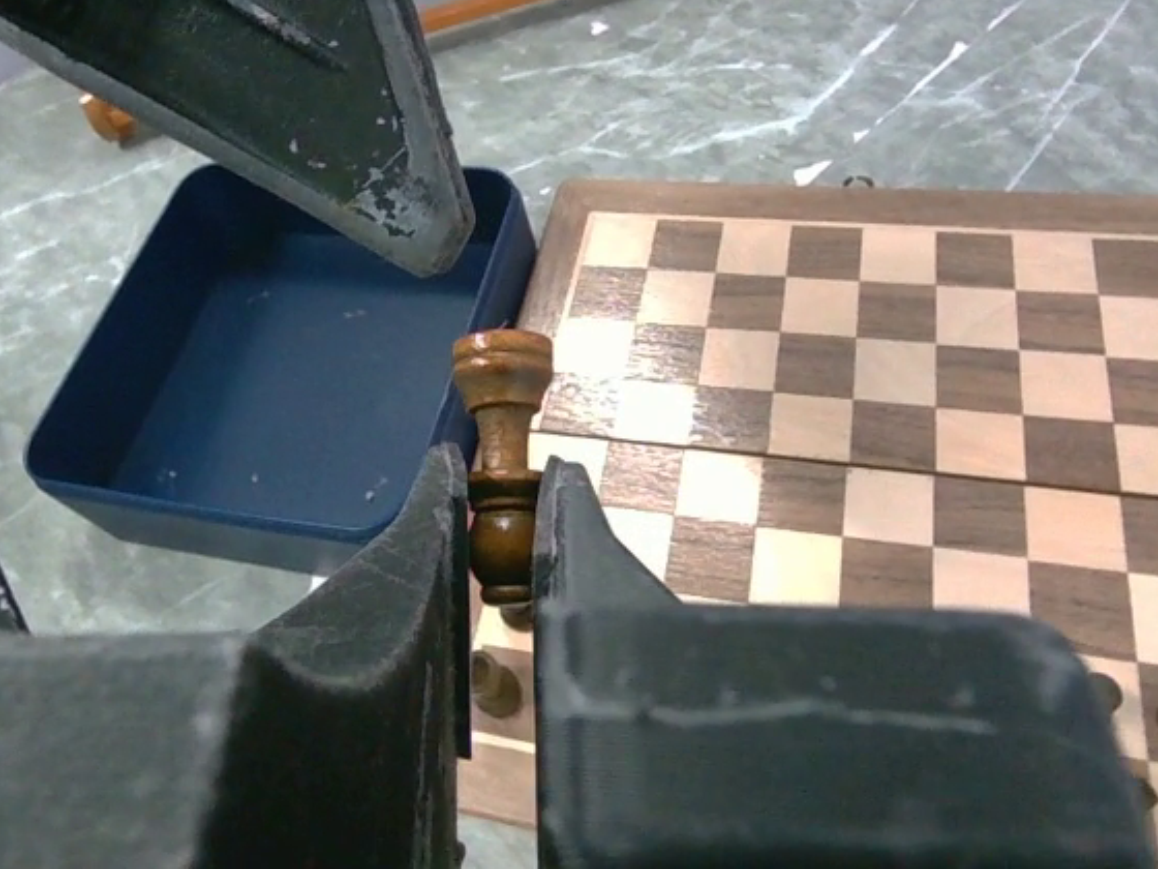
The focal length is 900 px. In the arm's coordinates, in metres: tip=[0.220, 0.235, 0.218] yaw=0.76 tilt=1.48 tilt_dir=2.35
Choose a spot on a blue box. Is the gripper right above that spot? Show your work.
Blue box: pixel (253, 408)
Where the gripper would land: (523, 480)
Gap right in the image: about -0.182 m
Gap up in the image: about 0.162 m
Image right, in the arm's axes = (cos(yaw), sin(yaw)) = (cos(0.76), sin(0.76)) = (0.725, 0.689)
Image up, in the arm's axes = (-sin(yaw), cos(yaw)) = (-0.689, 0.725)
Move = gap right * image right + gap up * image up = -0.182 * (0.725, 0.689) + 0.162 * (-0.689, 0.725) = (-0.244, -0.008) m
New position = tip + move = (0.220, 0.235) + (-0.244, -0.008) = (-0.024, 0.227) m
Distance to move = sqrt((-0.244)^2 + (-0.008)^2) = 0.244 m
Lined up (within 0.02 m)? 0.244 >= 0.02, so no
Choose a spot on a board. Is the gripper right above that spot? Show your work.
Board: pixel (904, 402)
Where the gripper would land: (523, 480)
Gap right in the image: about 0.109 m
Gap up in the image: about 0.119 m
Image right, in the arm's axes = (cos(yaw), sin(yaw)) = (cos(0.76), sin(0.76)) = (0.725, 0.689)
Image up, in the arm's axes = (-sin(yaw), cos(yaw)) = (-0.689, 0.725)
Move = gap right * image right + gap up * image up = 0.109 * (0.725, 0.689) + 0.119 * (-0.689, 0.725) = (-0.003, 0.161) m
New position = tip + move = (0.220, 0.235) + (-0.003, 0.161) = (0.217, 0.396) m
Distance to move = sqrt((-0.003)^2 + 0.161^2) = 0.161 m
Lined up (within 0.02 m)? 0.161 >= 0.02, so no
